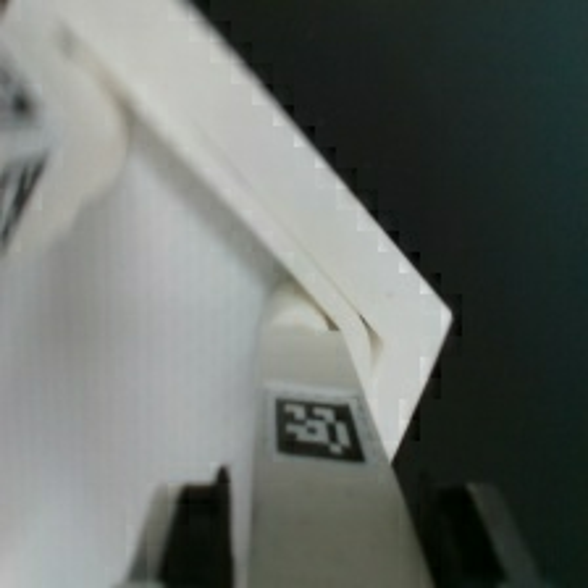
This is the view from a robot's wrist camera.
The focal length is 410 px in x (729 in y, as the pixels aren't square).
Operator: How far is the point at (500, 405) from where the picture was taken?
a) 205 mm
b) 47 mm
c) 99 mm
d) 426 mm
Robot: a) 205 mm
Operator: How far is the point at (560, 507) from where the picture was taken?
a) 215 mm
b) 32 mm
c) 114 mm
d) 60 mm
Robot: a) 215 mm
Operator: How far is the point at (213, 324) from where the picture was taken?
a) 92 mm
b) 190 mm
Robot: b) 190 mm
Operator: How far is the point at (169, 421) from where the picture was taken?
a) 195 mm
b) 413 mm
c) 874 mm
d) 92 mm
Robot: a) 195 mm
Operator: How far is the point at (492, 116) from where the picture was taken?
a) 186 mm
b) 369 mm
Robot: a) 186 mm
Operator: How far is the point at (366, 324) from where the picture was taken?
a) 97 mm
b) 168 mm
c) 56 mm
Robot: b) 168 mm
